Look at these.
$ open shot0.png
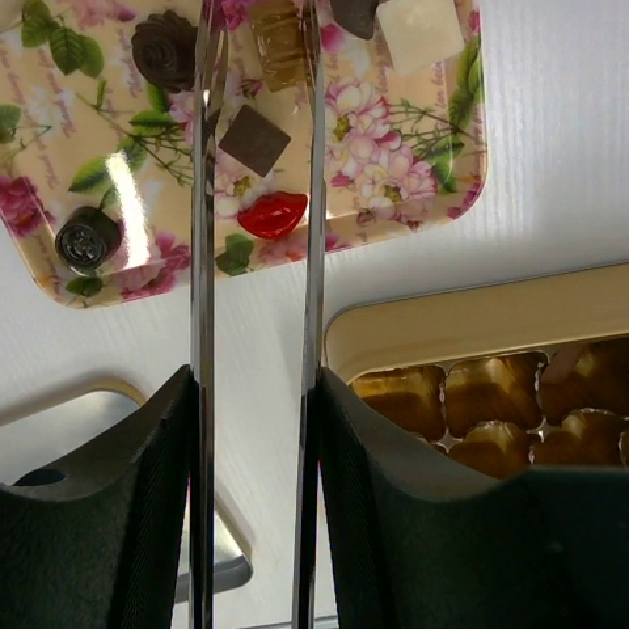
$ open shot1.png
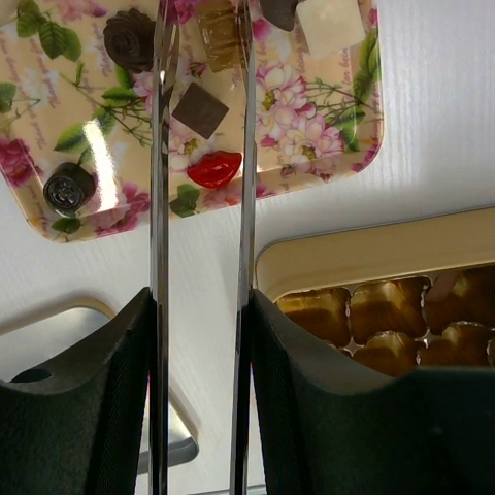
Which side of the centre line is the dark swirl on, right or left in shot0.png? left
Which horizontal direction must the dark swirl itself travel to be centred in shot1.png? right
